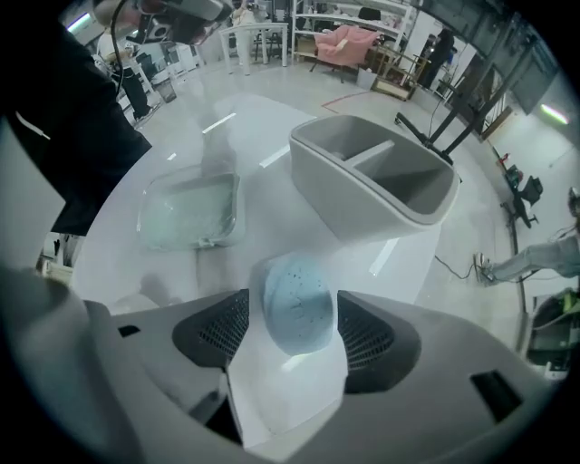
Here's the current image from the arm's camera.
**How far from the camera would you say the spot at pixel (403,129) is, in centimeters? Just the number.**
97.0

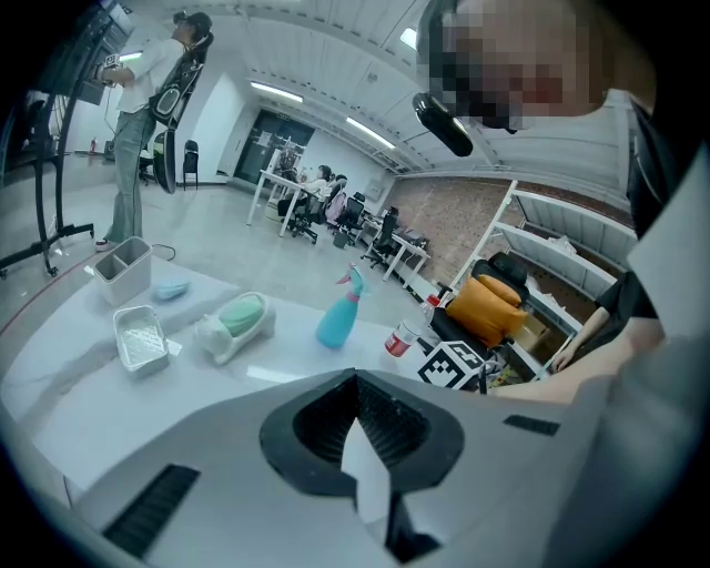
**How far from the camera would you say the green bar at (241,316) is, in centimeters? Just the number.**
26.8

